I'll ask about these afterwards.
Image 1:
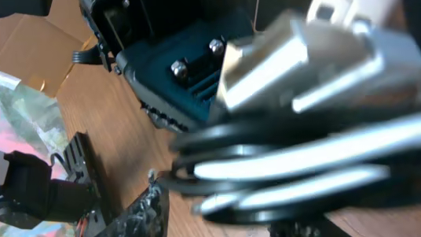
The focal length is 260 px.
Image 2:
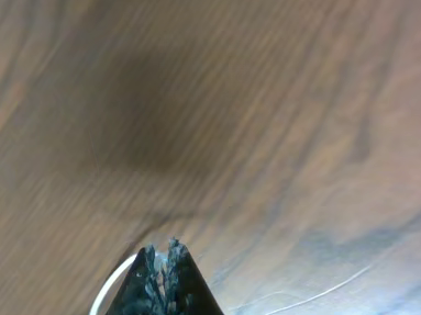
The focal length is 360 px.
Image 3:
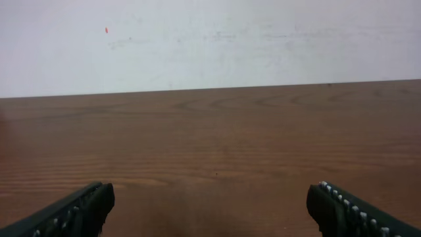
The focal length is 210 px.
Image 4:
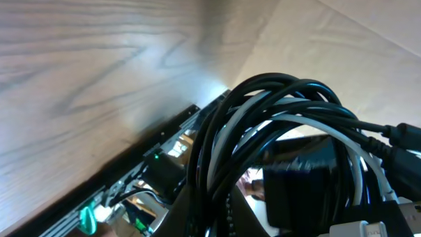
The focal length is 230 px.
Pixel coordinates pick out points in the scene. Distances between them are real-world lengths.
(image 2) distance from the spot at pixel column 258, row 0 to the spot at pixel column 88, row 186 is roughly 14.5 cm
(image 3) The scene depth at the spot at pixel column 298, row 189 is 30.3 cm.
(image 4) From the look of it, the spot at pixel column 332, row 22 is 68.1 cm from the camera.
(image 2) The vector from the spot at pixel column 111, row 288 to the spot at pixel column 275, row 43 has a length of 16.5 cm.
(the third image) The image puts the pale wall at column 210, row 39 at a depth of 54.8 cm.
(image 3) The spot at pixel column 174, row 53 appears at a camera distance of 55.5 cm.
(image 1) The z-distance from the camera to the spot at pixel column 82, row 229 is 40.0 cm.
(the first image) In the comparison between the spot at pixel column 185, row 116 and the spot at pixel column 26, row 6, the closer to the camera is the spot at pixel column 185, row 116.
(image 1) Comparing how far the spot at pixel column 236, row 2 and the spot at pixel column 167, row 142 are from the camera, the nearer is the spot at pixel column 236, row 2.
